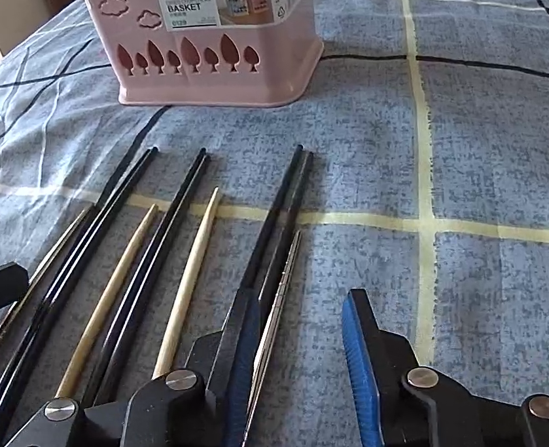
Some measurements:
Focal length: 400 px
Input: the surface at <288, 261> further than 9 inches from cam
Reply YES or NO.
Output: NO
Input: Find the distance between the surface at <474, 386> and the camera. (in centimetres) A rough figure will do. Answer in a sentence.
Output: Relative to the camera, the surface at <474, 386> sits at a depth of 12 centimetres.
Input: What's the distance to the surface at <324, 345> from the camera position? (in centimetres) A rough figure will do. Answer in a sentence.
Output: The depth of the surface at <324, 345> is 14 centimetres.
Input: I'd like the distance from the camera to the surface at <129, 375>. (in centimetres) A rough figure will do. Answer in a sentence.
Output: Looking through the camera, the surface at <129, 375> is about 14 centimetres away.
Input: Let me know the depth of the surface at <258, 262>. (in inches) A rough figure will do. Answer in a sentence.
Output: The distance from the camera to the surface at <258, 262> is 7 inches.
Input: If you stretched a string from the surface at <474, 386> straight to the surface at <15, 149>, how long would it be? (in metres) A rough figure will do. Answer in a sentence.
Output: The 3D distance between the surface at <474, 386> and the surface at <15, 149> comes to 0.33 metres.
